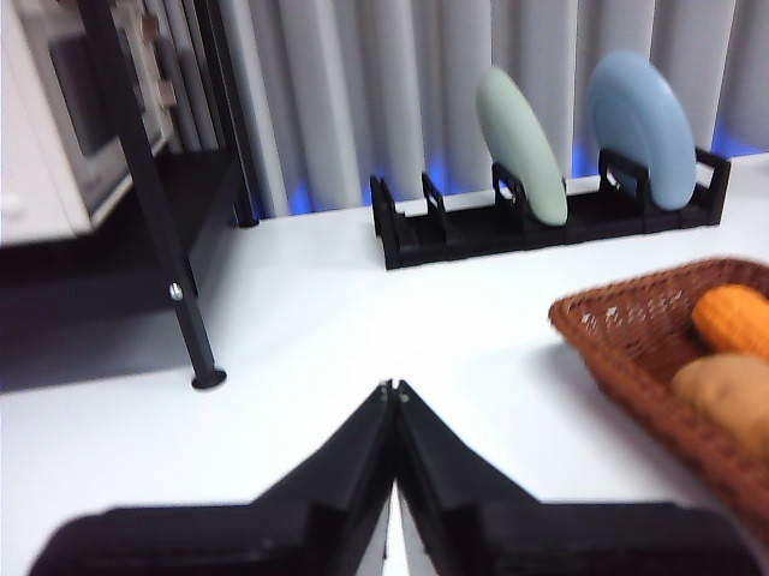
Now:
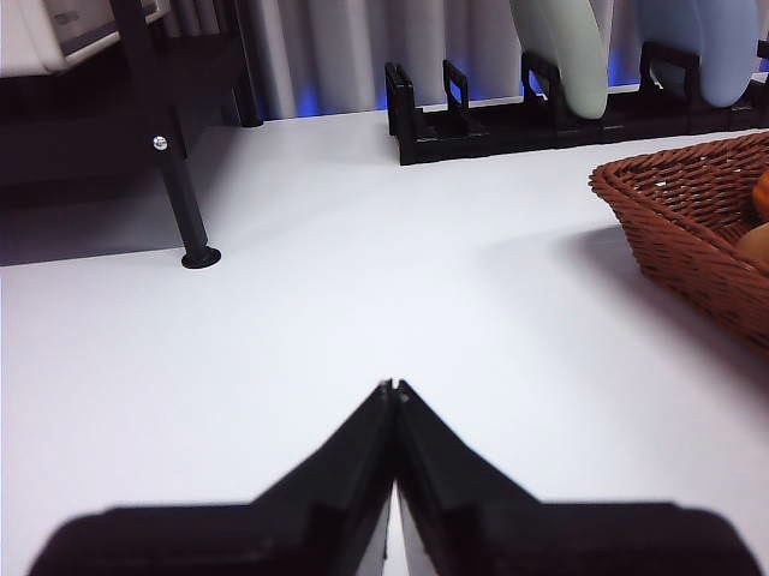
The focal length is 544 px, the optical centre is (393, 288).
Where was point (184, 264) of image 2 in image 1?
[193, 386]
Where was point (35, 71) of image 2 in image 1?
[66, 237]
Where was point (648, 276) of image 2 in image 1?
[604, 393]
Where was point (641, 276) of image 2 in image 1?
[598, 392]
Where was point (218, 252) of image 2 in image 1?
[224, 373]
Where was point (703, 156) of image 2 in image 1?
[647, 286]
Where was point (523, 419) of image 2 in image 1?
hidden
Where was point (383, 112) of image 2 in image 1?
[369, 212]
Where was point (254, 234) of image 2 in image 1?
[255, 350]
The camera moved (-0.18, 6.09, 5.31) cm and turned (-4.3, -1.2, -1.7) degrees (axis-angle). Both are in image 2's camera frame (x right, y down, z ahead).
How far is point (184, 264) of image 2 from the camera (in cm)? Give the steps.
Same point in image 1: (193, 386)
Lens distortion: small
With the camera's turn undone = (193, 386) rotated by (4.3, 1.2, 1.7) degrees = (206, 338)
Shift in y = 338 - 264 = 74 px
Pixels from centre = 338 - 288 = 50 px
Depth = (focal length × move down - pixels from centre × move ahead) / shift = (544 × 6.09 - 50 × 5.31) / 74 = (3312.96 - 265.5) / 74 = 3047.46 / 74 = 41.2 cm
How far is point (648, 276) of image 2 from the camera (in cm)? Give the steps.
Same point in image 1: (604, 393)
Lens distortion: small
With the camera's turn undone = (604, 393) rotated by (4.3, 1.2, 1.7) degrees = (612, 358)
Shift in y = 358 - 276 = 82 px
Pixels from centre = 358 - 288 = 70 px
Depth = (focal length × move down - pixels from centre × move ahead) / shift = (544 × 6.09 - 70 × 5.31) / 82 = (3312.96 - 371.7) / 82 = 2941.26 / 82 = 35.9 cm
